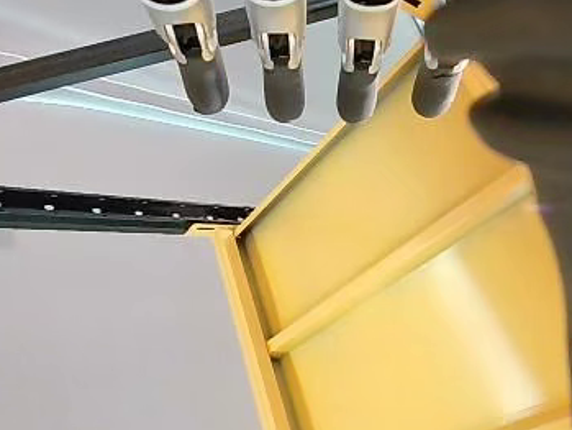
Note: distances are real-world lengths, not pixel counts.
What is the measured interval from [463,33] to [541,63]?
13 millimetres

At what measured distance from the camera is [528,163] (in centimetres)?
6.6

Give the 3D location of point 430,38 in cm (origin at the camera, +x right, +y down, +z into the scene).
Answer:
(2.3, -2.8, 7.6)

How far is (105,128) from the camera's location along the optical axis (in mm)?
1053

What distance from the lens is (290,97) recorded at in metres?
0.188

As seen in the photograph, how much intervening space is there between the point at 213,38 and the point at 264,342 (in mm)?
514

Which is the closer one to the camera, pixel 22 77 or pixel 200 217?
pixel 22 77

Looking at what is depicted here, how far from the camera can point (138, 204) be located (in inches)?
24.83

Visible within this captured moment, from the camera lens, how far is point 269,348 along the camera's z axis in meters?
0.613

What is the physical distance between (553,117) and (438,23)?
0.90 inches

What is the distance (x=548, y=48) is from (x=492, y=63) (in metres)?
0.010

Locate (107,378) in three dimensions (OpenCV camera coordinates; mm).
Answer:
(-285, 262, 843)

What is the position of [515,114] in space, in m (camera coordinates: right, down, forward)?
(0.032, -0.014, 0.066)

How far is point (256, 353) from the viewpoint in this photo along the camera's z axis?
2.002ft

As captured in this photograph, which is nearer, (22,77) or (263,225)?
(22,77)

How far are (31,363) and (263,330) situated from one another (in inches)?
15.42

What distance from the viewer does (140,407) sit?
848mm

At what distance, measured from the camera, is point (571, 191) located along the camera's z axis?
0.201 ft

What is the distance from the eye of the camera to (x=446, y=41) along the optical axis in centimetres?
7.2

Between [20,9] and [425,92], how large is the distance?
107.1cm
